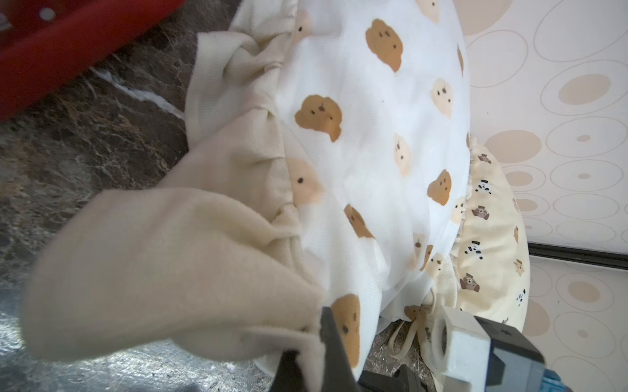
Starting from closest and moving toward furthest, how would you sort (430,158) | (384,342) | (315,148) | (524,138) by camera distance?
(315,148)
(430,158)
(384,342)
(524,138)

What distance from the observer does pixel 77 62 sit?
127 millimetres

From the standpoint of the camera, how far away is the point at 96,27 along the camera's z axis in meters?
0.12

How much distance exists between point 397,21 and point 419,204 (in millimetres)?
155

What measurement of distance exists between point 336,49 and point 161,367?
0.27 m

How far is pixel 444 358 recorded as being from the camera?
5.10 inches

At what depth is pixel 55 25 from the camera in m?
0.11

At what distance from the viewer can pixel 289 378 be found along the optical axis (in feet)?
0.20

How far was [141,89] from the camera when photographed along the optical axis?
16.8 cm

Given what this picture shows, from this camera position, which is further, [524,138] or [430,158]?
[524,138]

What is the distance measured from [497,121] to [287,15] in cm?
56.4

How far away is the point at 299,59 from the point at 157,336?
0.16m

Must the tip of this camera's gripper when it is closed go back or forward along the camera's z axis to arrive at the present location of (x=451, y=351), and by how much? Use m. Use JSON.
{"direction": "forward", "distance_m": 0.030}

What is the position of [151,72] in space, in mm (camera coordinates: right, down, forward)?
(-126, -89, 172)

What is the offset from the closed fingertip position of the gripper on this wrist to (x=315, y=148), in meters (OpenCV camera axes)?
(0.002, -0.080, 0.054)

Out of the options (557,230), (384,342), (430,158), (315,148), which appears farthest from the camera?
(557,230)

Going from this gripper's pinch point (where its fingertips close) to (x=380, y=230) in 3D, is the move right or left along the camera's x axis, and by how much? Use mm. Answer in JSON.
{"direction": "right", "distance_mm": 61}

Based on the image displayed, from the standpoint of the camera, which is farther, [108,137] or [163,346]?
[163,346]

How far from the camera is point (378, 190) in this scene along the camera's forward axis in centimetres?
18.4

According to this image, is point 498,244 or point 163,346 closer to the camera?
point 163,346

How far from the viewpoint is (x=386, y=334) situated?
363 mm

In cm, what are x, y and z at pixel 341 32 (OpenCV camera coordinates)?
(2.2, -11.3, 16.4)

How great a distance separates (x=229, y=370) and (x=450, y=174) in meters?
0.30

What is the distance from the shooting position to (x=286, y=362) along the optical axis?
0.216 ft

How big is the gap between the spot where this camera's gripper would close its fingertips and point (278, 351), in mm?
22

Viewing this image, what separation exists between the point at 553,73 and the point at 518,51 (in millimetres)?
74

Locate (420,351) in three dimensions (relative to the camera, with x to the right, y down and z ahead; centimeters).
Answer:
(18.3, 24.9, 37.0)
